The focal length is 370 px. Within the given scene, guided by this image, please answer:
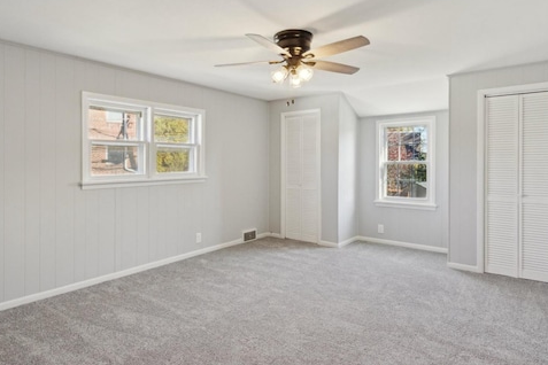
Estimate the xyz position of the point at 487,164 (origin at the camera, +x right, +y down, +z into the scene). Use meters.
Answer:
(2.45, -0.21, 4.26)

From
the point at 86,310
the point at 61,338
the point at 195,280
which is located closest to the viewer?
the point at 61,338

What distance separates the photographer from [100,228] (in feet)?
13.1

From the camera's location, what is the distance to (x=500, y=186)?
4.21m

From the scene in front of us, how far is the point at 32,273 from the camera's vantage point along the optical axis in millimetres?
3454

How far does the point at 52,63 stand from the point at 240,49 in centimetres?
185

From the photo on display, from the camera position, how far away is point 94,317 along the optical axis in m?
3.15

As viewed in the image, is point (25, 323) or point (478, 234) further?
point (478, 234)

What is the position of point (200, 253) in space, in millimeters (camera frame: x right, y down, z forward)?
(-1012, 960, 5120)

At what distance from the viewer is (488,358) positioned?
2567 millimetres

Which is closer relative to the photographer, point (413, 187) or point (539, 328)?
point (539, 328)

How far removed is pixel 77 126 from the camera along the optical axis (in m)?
3.72

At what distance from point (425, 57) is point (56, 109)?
12.2 feet

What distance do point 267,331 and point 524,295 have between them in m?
2.59

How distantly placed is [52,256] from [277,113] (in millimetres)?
3845

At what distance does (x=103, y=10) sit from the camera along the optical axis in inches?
98.9

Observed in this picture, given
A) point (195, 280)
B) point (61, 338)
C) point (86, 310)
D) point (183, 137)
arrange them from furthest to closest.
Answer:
point (183, 137)
point (195, 280)
point (86, 310)
point (61, 338)

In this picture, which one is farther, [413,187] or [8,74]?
[413,187]

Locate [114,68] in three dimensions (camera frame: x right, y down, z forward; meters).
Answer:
(-1.78, -1.28, 4.00)

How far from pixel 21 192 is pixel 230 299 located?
2162 millimetres

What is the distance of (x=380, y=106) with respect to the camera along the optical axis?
5585mm

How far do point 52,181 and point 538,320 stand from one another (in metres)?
4.50

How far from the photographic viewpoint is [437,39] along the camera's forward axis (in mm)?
3132
